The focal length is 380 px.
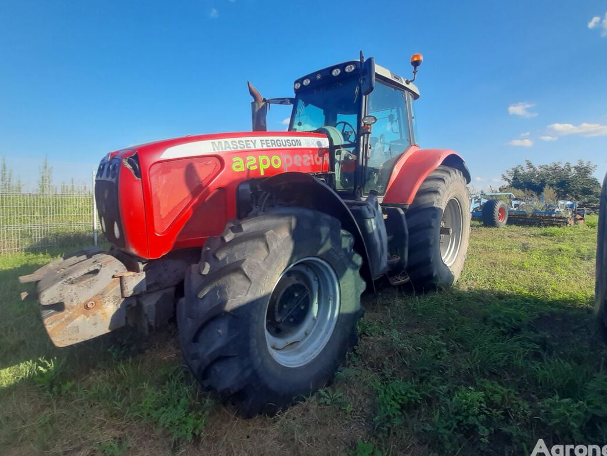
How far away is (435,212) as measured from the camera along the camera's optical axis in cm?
394

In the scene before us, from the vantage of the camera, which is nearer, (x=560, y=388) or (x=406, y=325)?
(x=560, y=388)

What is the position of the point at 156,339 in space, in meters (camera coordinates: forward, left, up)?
(2.89, 1.10, -0.83)

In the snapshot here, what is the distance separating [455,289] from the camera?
4150 mm

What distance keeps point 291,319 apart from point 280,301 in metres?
0.17

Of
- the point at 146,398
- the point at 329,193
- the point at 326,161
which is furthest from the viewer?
the point at 326,161

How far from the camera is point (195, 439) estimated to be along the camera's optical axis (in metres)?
2.05

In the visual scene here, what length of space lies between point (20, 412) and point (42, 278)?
0.75 metres

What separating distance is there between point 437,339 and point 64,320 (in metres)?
2.36

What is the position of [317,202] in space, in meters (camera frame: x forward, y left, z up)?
(2.87, -0.11, 0.20)

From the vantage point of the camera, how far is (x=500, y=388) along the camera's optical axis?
83.9 inches

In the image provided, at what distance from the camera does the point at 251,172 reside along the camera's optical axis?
279 cm

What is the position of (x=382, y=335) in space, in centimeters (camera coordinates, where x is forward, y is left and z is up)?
(289, -60, -81)

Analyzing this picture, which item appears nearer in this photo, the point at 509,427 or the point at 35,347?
the point at 509,427

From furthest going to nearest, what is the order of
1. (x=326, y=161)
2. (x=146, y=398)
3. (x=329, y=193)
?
(x=326, y=161)
(x=329, y=193)
(x=146, y=398)

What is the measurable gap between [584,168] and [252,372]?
27.6 metres

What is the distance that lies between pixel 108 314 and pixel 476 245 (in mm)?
6872

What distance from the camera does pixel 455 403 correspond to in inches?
79.9

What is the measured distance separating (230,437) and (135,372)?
0.86 metres

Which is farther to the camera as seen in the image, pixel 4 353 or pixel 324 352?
pixel 4 353

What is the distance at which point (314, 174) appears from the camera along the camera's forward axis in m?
3.40

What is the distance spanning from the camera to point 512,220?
475 inches

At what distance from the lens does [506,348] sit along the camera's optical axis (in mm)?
2598
